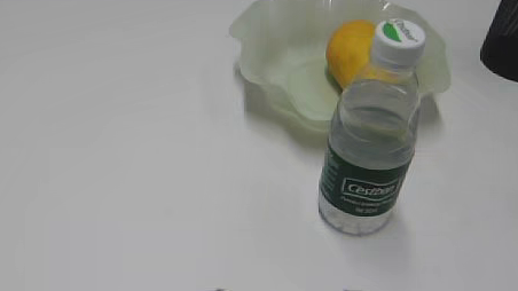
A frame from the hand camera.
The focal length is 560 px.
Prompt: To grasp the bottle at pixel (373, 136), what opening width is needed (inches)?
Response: about 2.2 inches

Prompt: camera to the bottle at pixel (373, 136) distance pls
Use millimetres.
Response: about 375 millimetres

